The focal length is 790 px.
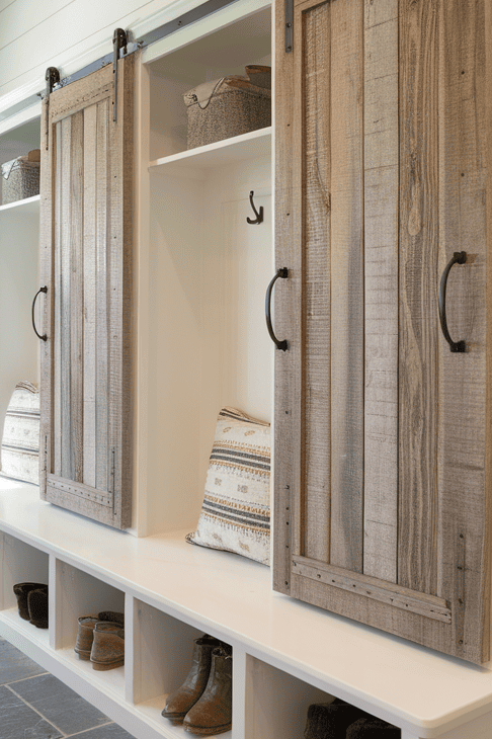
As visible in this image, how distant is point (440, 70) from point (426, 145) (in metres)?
0.15

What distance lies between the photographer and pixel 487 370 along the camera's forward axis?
151cm

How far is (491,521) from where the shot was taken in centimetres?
152

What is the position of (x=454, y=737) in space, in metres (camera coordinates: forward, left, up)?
(1.43, -0.36, -0.64)

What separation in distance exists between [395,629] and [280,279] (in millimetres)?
834

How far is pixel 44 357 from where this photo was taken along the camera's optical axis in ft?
9.58

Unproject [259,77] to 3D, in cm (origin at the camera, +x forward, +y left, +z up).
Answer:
(230, -4, 87)

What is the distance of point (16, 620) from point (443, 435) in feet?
5.79

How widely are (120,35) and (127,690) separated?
199 cm

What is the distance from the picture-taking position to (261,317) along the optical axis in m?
2.53

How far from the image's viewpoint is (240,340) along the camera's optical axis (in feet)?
8.59

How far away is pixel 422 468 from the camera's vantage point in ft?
5.33

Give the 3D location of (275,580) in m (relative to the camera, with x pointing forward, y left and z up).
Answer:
(1.95, -0.07, -0.51)

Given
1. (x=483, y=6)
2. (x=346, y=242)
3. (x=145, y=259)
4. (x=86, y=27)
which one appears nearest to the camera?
(x=483, y=6)

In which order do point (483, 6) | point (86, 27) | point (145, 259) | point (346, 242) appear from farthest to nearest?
point (86, 27), point (145, 259), point (346, 242), point (483, 6)

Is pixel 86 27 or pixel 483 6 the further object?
pixel 86 27

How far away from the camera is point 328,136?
1803 mm

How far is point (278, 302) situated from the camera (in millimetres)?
1942

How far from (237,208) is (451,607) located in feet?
4.92

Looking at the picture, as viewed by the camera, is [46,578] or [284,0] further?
[46,578]

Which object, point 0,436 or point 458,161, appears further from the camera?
point 0,436

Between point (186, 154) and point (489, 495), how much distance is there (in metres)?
1.39

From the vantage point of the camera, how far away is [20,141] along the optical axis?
360 cm
